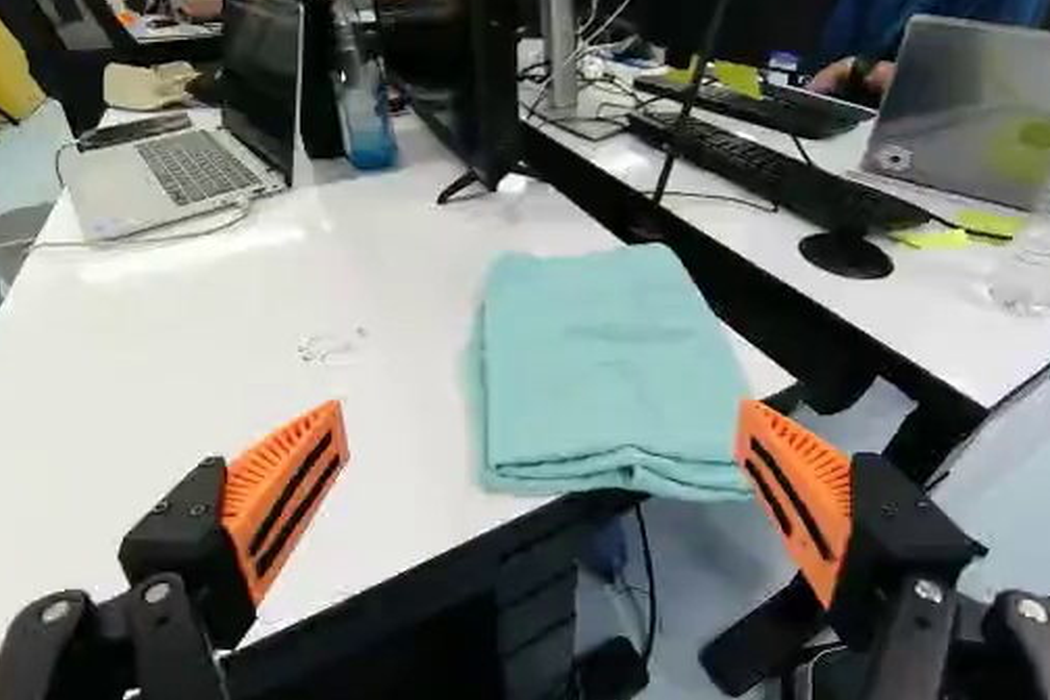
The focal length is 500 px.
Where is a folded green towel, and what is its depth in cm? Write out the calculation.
Position in the image: (607, 365)
Edge pixels: (467, 378), (742, 372)
Span in pixels = √((742 − 467)² + (378 − 372)²) = 275 px
Real span ≈ 21.4 cm
Depth = focal length × real span ÷ span in pixels = 500 × 21.4 ÷ 275 = 38.9 cm
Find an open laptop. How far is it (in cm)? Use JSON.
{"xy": [201, 180], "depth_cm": 66.4}
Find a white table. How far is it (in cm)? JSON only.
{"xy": [163, 409], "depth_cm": 36.5}
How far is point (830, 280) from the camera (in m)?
0.49
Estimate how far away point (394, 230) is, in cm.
58.4
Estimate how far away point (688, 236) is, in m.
0.58
